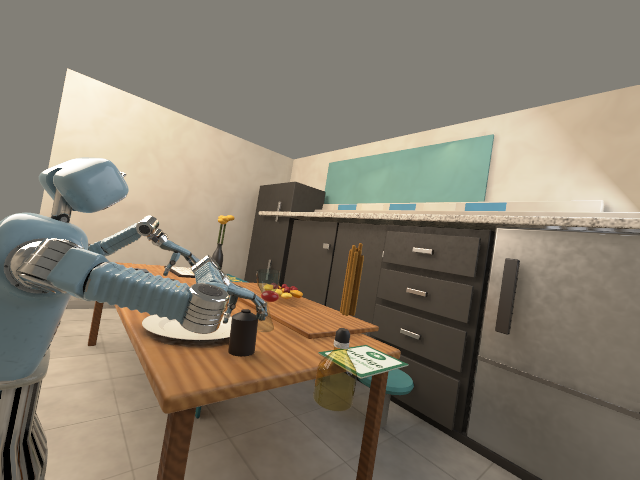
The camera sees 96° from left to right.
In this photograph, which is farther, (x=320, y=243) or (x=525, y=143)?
(x=320, y=243)

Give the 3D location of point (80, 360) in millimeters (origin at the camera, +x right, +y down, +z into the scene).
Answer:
(-1951, 982, 2348)

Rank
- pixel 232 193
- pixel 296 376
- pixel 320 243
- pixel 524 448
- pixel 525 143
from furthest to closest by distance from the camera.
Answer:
pixel 232 193
pixel 320 243
pixel 525 143
pixel 524 448
pixel 296 376

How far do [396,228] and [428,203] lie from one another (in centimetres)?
68.9

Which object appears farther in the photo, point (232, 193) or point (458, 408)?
point (232, 193)

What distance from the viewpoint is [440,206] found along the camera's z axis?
3.05 meters

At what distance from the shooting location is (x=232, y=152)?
15.393 ft

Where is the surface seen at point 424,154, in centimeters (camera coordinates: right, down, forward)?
(122.8, -100.4, 338.5)

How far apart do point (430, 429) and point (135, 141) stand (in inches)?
180.16

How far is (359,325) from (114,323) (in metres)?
3.03

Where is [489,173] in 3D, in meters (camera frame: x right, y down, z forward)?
(1.674, -0.657, 2.846)

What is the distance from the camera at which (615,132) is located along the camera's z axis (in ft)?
7.26

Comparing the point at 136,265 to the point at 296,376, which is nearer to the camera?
the point at 296,376

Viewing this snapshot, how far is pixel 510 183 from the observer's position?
2697 mm

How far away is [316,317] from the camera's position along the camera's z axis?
68.19 inches

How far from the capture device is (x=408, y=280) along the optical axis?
2510 millimetres

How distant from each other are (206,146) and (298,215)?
194.9 cm

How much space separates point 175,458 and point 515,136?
11.001 feet

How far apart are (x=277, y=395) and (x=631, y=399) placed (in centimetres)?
216.3

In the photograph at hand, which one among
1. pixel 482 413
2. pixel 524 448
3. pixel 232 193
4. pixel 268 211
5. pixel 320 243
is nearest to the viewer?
pixel 524 448

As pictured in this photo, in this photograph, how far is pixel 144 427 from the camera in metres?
1.71

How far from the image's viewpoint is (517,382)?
1.88 m

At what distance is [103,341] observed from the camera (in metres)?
2.76
